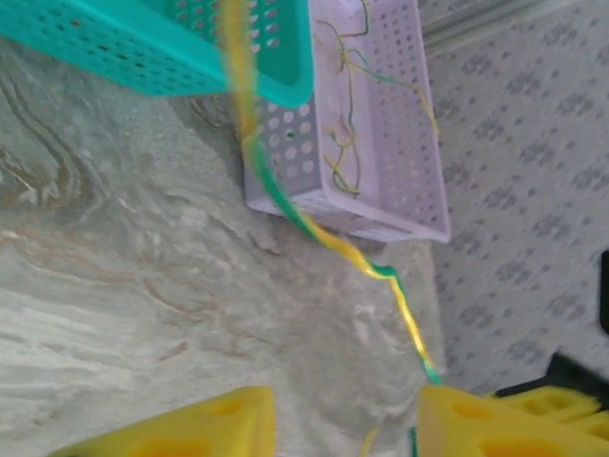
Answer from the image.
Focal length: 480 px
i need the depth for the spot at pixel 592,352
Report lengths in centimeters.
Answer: 62.4 cm.
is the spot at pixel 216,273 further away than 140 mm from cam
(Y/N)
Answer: Y.
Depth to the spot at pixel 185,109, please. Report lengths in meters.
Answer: 0.355 m.
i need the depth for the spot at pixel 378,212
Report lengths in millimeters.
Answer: 390 mm.
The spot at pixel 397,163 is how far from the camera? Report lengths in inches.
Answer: 22.6 in.
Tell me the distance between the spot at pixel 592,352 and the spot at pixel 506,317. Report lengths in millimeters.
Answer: 121 mm.
